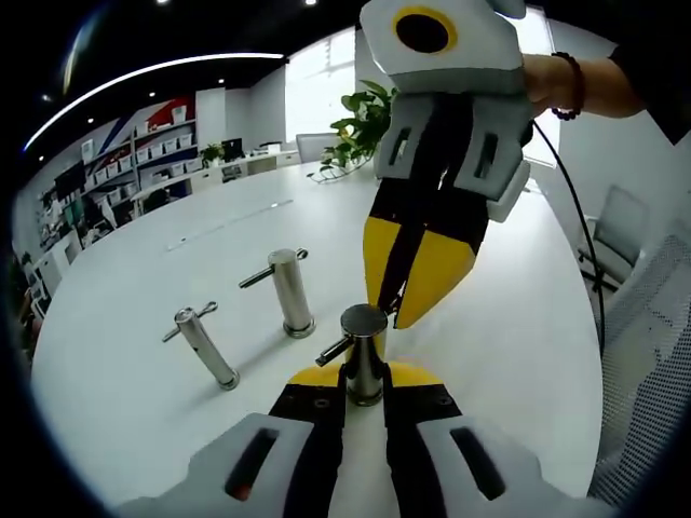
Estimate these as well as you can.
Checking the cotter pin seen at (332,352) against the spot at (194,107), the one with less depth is the cotter pin seen at (332,352).
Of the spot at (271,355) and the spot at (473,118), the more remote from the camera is the spot at (271,355).
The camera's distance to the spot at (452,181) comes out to 91 mm.
